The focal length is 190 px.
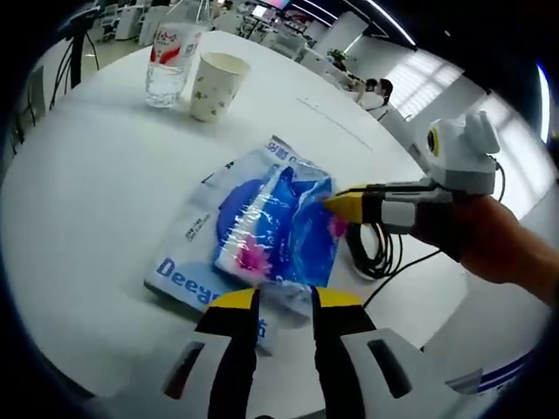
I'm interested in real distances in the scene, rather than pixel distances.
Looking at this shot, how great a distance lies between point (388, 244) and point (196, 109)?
14.56 inches

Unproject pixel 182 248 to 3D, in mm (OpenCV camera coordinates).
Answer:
(-75, 29, 119)

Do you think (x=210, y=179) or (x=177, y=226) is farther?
(x=210, y=179)

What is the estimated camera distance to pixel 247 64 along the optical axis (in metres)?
0.179

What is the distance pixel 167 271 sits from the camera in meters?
0.095

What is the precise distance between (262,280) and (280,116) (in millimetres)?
288

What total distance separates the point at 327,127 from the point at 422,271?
0.426 metres

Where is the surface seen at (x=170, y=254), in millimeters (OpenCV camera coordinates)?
(-80, 32, 108)

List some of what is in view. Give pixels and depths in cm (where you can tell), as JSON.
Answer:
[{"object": "blue packet", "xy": [271, 229], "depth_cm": 15.7}, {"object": "dark stand", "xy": [75, 53]}]

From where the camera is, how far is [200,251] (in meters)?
0.127

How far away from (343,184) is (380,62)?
5.626 meters

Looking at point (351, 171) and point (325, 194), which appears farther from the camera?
point (351, 171)

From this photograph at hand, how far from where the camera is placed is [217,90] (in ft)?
0.541

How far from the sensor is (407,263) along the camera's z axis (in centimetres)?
31.5

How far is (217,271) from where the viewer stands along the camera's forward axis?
0.415ft

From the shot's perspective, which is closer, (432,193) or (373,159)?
(432,193)

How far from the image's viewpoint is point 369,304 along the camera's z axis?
0.671 ft

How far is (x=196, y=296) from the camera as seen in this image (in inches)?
3.80
